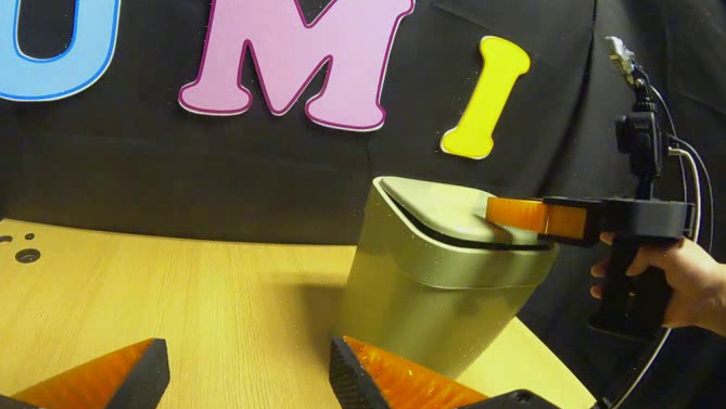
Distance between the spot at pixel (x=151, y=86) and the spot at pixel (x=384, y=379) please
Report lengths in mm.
About 516 millimetres apart.
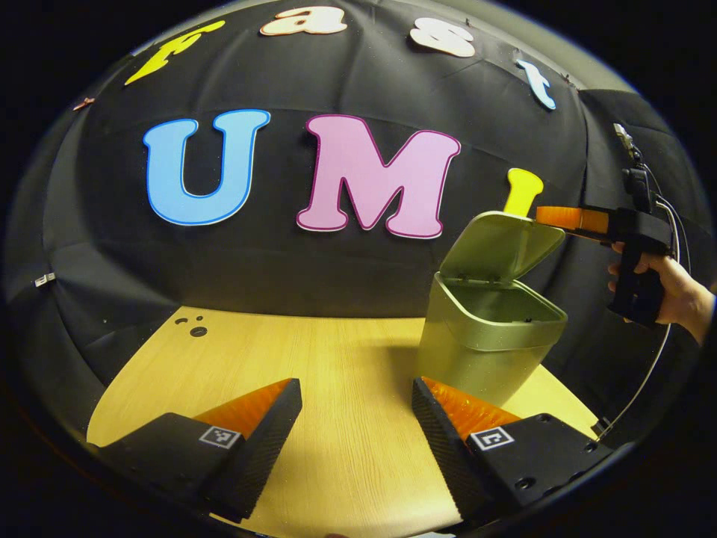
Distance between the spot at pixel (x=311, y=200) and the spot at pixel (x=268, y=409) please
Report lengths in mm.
About 466 millimetres apart.
